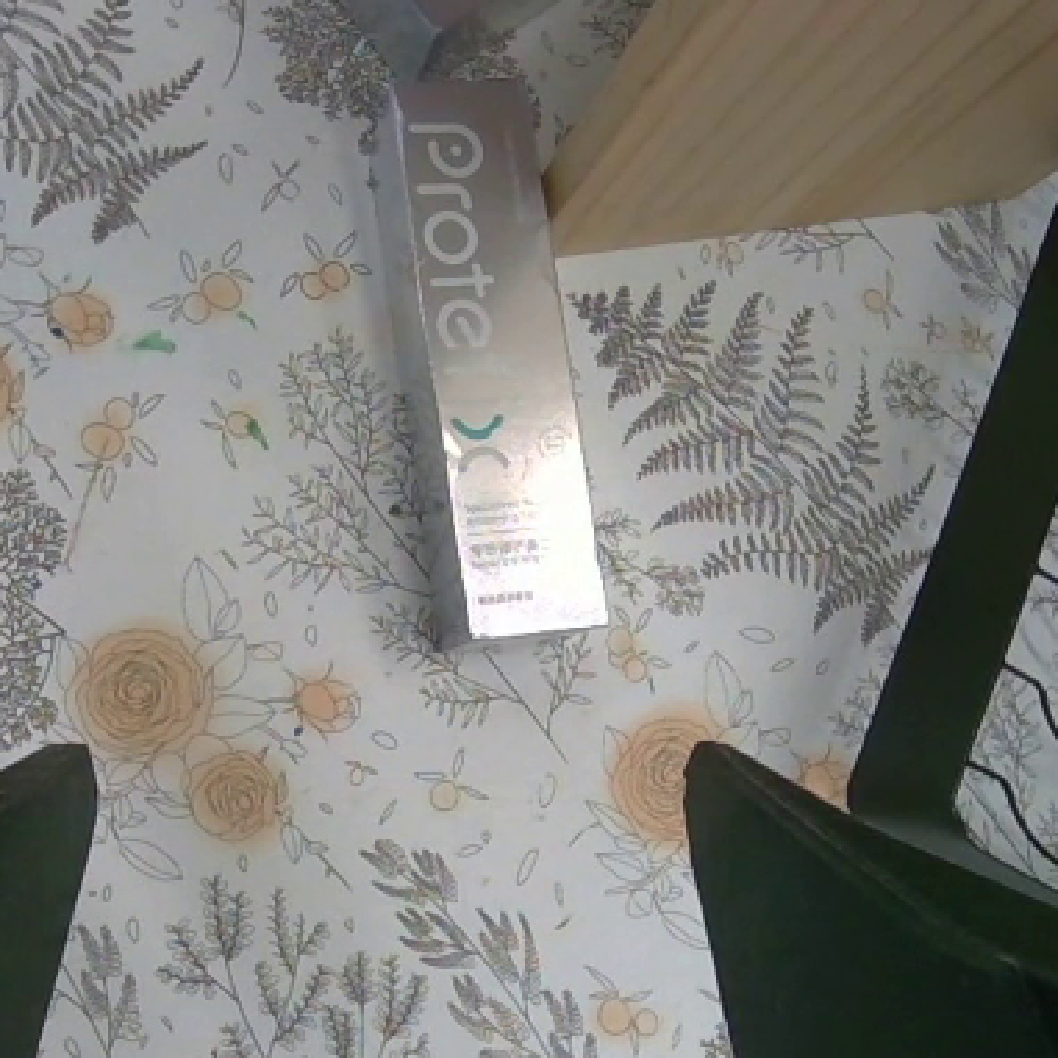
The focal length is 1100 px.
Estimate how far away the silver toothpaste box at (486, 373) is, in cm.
32.9
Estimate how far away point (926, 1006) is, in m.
0.081
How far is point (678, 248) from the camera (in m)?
0.376
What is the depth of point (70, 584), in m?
0.325
